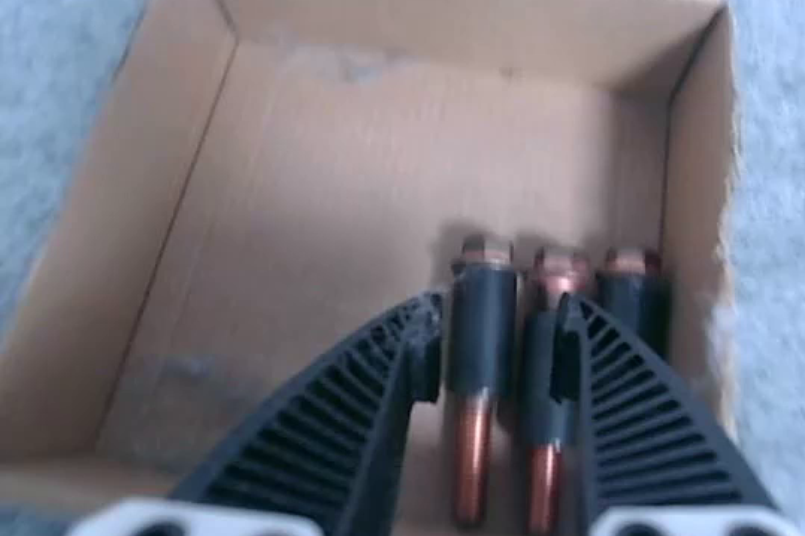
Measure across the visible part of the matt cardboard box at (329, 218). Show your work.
Real span ≈ 15.9 cm
Edge pixels: (62, 215), (722, 223)
Span in the image = √((722 - 62)² + (223 - 215)²) = 660 px
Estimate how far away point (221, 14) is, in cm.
22.3
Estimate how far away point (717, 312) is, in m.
0.156
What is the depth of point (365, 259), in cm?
21.0
